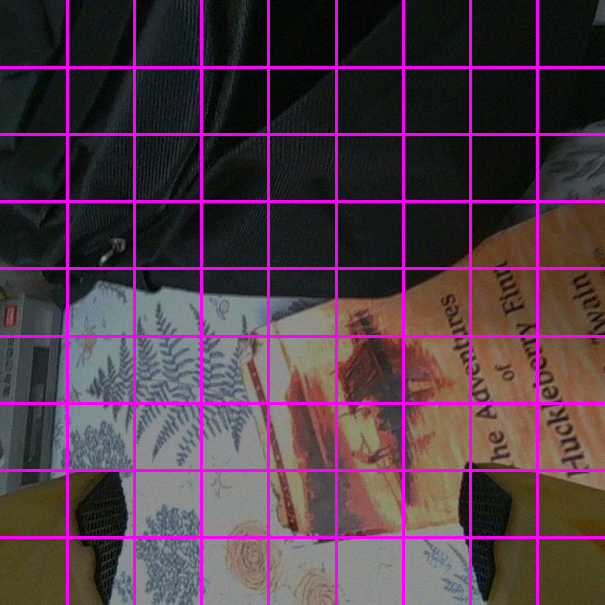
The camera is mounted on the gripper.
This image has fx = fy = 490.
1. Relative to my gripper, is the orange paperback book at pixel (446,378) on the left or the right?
Right
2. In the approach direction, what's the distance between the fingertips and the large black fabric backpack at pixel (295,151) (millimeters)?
Approx. 75 millimetres
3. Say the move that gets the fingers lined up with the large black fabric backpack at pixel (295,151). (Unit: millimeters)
2 millimetres to the right, then 51 millimetres up
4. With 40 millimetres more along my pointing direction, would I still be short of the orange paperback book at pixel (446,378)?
Yes
